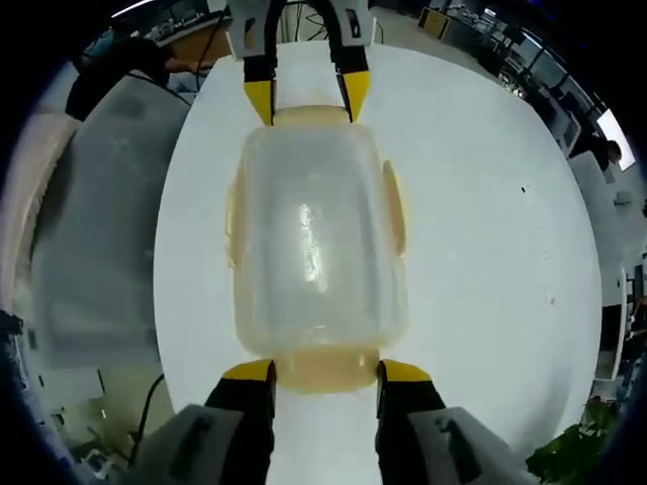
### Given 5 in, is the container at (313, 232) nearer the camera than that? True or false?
False.

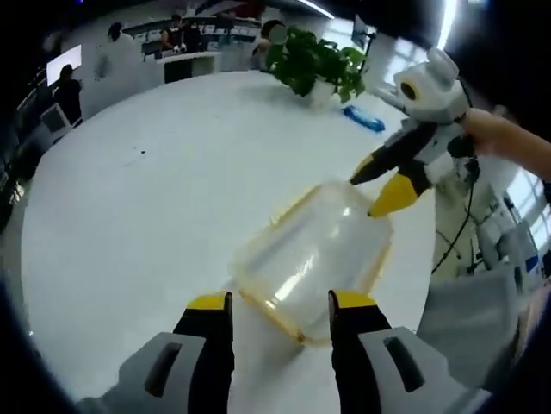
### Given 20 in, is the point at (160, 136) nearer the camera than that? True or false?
True.

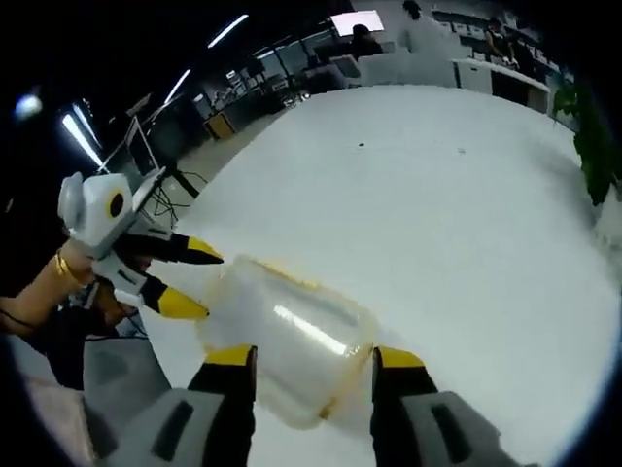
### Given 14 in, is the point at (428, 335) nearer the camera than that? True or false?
True.

